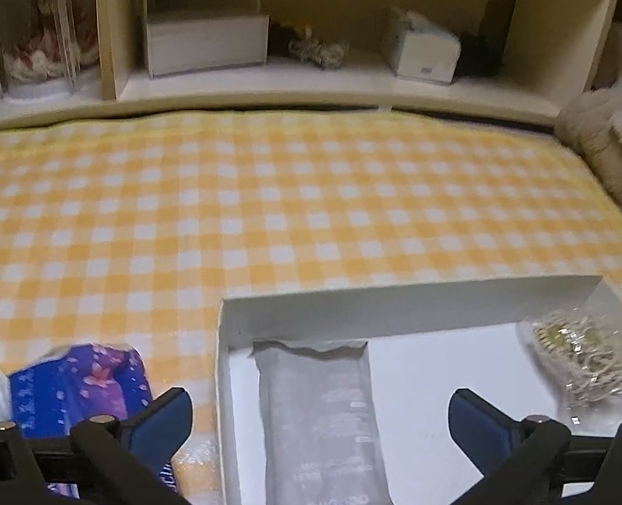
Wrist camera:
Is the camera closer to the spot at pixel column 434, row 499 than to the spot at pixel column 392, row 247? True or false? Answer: True.
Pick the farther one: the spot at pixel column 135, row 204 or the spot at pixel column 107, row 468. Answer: The spot at pixel column 135, row 204.
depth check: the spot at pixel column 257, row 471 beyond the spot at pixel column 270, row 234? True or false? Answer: False.
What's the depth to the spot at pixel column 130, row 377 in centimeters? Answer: 25.1 cm.
